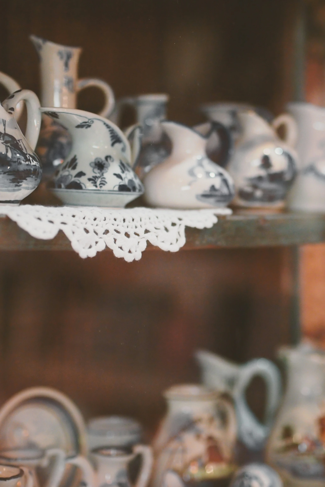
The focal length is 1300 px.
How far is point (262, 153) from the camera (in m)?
0.929
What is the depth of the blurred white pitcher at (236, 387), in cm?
98.2
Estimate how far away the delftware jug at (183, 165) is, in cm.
86.8
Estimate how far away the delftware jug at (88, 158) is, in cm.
82.5
